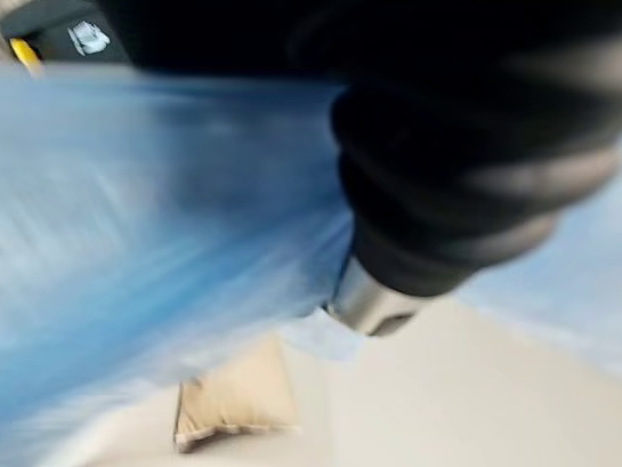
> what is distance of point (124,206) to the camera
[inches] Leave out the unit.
5.8
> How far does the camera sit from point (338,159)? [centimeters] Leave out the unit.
10.2
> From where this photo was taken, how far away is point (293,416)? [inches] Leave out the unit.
33.2
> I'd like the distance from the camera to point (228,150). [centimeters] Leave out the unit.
12.3
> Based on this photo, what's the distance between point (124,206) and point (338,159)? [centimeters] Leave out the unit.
9.6
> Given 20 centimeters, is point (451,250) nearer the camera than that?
yes
